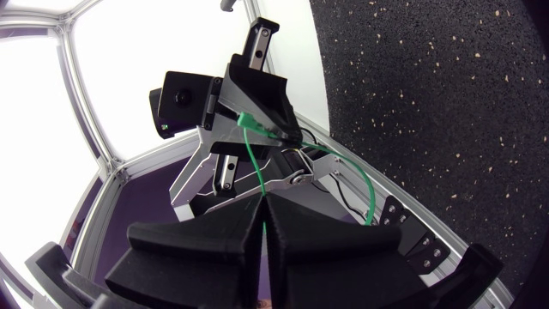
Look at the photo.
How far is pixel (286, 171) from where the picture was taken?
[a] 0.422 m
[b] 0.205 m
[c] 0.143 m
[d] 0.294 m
a
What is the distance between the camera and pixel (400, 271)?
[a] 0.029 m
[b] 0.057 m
a
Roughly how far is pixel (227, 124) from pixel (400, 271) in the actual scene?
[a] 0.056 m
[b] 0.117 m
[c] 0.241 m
b
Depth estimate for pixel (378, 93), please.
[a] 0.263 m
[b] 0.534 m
a
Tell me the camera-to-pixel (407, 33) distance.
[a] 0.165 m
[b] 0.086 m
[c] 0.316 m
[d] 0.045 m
a
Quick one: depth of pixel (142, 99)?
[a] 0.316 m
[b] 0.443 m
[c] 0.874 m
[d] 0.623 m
d
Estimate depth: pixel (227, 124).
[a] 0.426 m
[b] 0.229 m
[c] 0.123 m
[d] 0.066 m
c
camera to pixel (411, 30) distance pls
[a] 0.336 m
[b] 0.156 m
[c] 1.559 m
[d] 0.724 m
b
